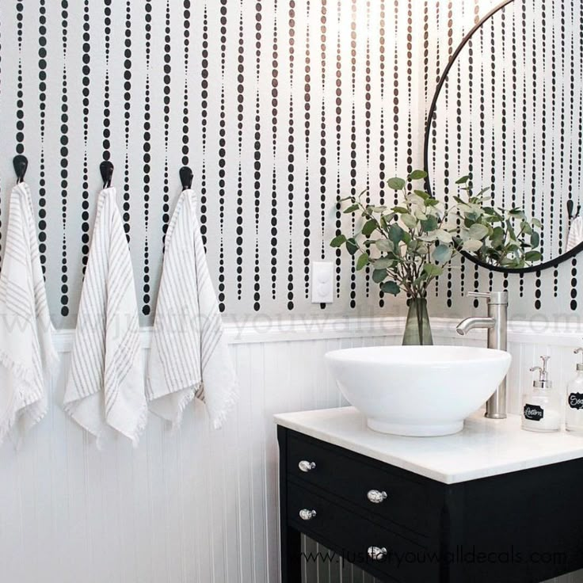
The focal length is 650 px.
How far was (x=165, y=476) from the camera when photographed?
156 cm

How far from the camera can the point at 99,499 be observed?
1477 millimetres

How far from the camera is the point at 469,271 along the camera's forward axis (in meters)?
1.77

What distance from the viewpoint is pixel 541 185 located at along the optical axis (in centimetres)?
153

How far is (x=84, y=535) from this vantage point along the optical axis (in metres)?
1.46

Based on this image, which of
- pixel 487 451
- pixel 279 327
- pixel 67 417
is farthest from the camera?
pixel 279 327

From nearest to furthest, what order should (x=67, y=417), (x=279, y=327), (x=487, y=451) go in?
1. (x=487, y=451)
2. (x=67, y=417)
3. (x=279, y=327)

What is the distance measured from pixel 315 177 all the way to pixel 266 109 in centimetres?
22

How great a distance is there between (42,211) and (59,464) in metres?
0.55

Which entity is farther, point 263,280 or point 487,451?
point 263,280

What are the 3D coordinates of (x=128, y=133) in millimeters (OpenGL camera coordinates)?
(-377, 366, -1514)

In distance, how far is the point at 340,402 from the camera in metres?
1.81

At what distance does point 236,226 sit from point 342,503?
0.71 meters

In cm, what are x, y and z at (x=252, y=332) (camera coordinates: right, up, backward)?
(-10, -10, -167)

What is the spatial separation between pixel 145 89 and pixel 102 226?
0.35m

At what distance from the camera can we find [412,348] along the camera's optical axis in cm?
159

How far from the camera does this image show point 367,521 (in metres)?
1.28

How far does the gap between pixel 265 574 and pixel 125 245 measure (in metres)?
0.93

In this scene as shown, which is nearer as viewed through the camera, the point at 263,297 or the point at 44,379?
the point at 44,379

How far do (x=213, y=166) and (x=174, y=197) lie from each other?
0.42ft

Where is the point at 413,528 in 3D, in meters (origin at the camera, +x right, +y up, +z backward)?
(0.22, -0.42, -1.17)

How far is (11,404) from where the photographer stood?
1.32 meters

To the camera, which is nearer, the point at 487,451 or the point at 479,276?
the point at 487,451
